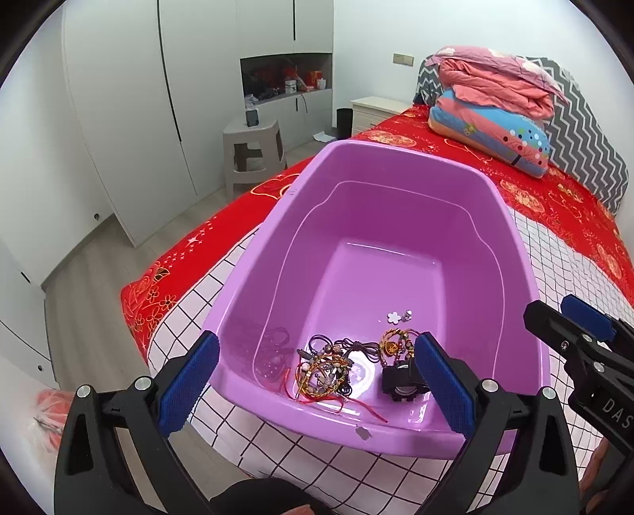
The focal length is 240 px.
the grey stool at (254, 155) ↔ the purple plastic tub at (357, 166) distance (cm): 123.8
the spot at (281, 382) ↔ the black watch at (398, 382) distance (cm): 13.9
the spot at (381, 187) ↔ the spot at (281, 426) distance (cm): 33.9
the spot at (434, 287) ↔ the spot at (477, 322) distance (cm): 14.4
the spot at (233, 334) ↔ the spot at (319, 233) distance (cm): 19.5
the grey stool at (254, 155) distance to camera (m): 1.358
